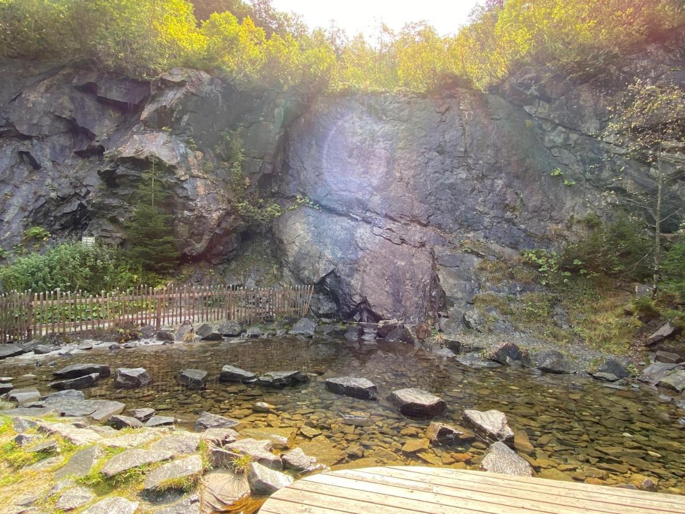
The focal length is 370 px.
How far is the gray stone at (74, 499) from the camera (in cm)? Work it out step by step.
Endpoints: (55, 506), (91, 491)
True span ≈ 34.2 cm
Span in the image = sqrt((91 - 55)^2 + (506 - 491)^2) = 39 px
Depth = focal length * true span / span in the image = 370 * 34.2 / 39 = 324.5 cm
